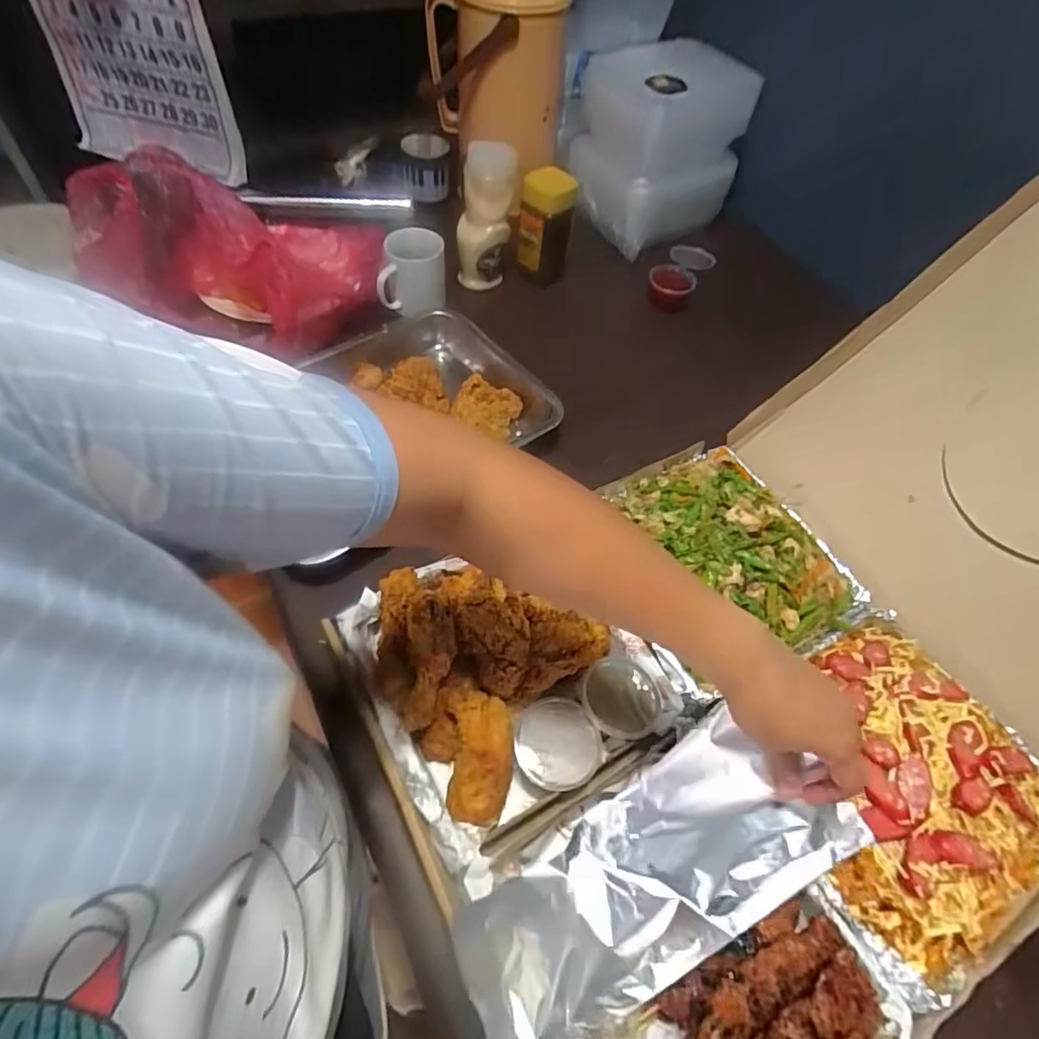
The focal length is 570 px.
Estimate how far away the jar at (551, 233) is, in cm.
85.1
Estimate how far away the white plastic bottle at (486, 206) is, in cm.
80.3
